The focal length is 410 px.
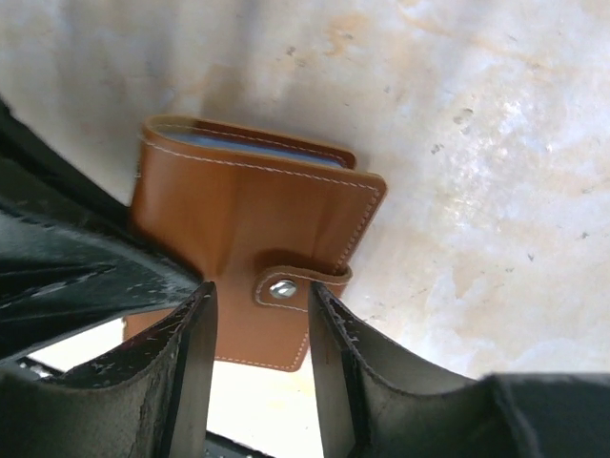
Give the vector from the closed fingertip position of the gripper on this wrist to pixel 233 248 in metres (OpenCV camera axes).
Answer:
(-0.010, -0.015, -0.005)

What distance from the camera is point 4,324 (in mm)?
123

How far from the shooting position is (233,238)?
14.0cm

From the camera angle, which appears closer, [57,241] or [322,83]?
[57,241]

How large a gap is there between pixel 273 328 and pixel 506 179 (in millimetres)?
104

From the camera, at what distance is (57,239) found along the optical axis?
113 millimetres

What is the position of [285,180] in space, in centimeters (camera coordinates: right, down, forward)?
(-0.6, -1.5, 12.8)

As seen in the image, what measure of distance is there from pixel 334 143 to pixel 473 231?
0.201 ft

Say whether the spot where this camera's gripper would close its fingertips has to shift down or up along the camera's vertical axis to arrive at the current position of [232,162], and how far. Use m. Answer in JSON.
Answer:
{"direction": "up", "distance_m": 0.041}

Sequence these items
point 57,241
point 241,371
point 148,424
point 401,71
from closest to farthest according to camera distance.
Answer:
point 148,424 → point 57,241 → point 401,71 → point 241,371

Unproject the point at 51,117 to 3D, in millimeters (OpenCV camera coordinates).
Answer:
(-106, -47, 164)

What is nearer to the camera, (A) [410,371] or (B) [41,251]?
(A) [410,371]

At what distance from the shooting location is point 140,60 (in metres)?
0.15

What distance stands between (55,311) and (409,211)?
0.425 ft

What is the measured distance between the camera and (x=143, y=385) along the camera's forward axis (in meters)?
0.06

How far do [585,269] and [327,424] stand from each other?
11.8 cm

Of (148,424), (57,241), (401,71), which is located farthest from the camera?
(401,71)

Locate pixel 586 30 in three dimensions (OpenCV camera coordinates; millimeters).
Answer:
(83, -59, 128)

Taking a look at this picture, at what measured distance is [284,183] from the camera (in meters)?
0.13

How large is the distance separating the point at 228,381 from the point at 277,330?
2.31 inches

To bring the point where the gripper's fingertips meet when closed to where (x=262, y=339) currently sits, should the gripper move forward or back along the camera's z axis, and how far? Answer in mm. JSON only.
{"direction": "forward", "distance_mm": 25}

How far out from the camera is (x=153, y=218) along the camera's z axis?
131 millimetres

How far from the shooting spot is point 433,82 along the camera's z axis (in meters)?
0.14

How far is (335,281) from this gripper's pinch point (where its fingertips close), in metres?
0.03

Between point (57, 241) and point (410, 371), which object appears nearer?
point (410, 371)

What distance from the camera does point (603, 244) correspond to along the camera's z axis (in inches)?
6.01

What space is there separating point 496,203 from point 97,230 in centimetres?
13.5
